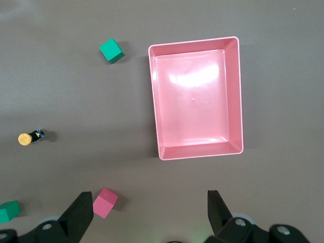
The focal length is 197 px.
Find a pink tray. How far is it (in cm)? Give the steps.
Location: (196, 151)
Endpoints: (193, 41), (203, 156)
Size in the image = √((203 − 193)² + (156 − 41)²) = 115 px
Physical size ≈ 32.6 cm
Depth = focal length × physical size ÷ size in the image = 197 × 32.6 ÷ 115 = 55.8 cm
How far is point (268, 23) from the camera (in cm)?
59.3
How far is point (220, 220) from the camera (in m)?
0.116
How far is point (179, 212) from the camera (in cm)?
69.6
